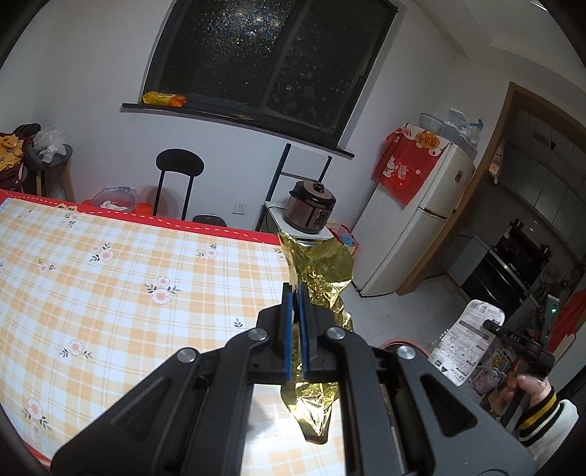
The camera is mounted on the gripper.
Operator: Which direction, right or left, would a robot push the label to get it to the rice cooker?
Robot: left
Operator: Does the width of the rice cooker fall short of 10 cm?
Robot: no
